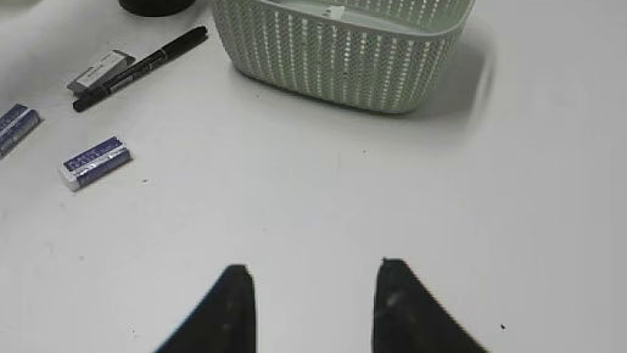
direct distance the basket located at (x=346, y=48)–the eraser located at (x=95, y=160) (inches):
7.8
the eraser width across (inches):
0.8
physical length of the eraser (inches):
1.9
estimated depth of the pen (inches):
19.8
